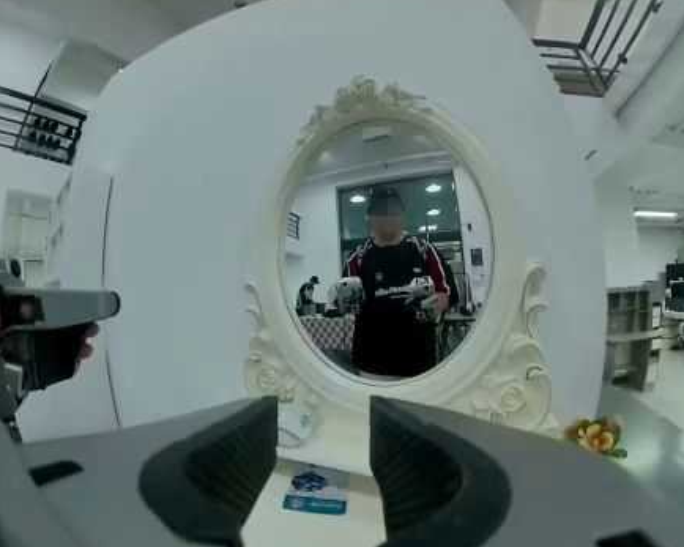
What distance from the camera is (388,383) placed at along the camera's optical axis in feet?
1.537

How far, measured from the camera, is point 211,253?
63.3 centimetres

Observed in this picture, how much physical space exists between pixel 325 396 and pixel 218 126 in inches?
33.56

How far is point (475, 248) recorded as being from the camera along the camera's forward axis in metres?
0.431

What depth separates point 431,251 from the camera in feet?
1.544

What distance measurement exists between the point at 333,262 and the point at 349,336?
0.171 metres

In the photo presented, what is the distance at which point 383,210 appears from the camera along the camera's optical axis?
0.508m

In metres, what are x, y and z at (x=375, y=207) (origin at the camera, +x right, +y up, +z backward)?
(0.075, 0.145, -0.514)

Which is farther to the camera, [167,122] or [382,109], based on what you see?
[167,122]

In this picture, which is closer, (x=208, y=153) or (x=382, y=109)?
(x=382, y=109)

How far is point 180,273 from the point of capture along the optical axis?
694mm

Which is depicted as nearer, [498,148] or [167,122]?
[498,148]

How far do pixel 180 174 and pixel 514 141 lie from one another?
3.242ft

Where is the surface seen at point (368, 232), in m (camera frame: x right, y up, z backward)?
(0.057, 0.090, -0.518)

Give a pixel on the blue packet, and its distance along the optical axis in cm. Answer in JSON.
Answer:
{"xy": [315, 491], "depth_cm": 35.3}

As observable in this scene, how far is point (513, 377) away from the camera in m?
0.352

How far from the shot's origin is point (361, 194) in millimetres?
523

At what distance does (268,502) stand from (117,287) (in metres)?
1.230
